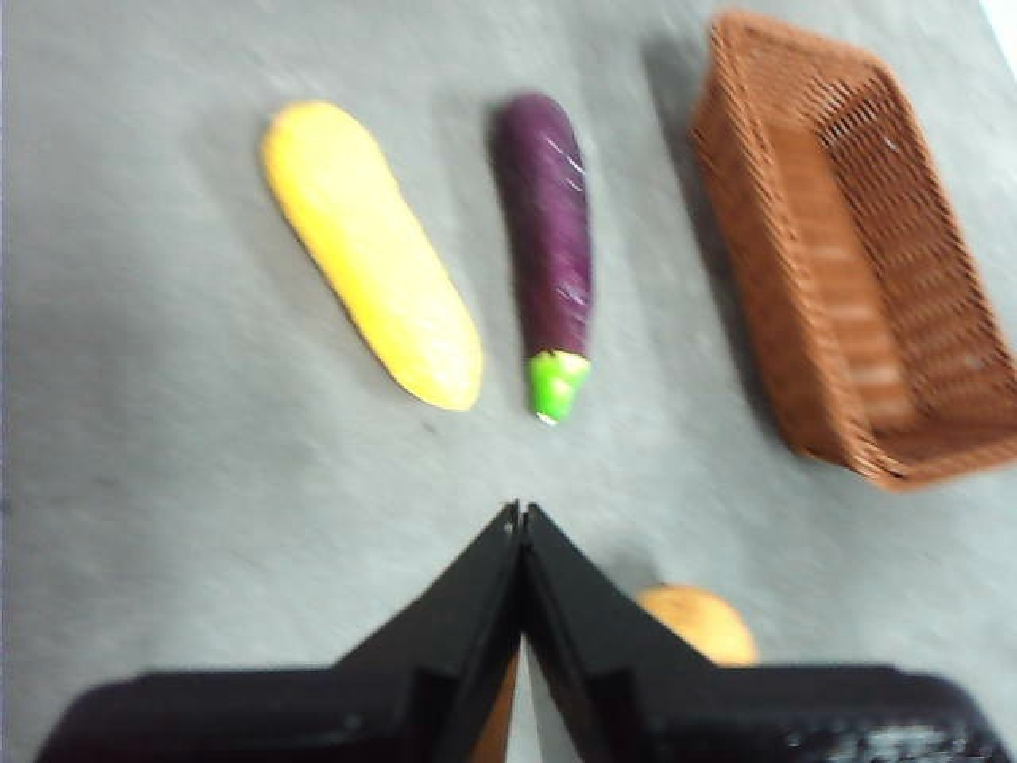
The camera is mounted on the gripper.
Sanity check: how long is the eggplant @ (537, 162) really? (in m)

0.152 metres

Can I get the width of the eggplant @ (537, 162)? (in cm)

3.8 centimetres

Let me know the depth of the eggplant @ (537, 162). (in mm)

343 millimetres

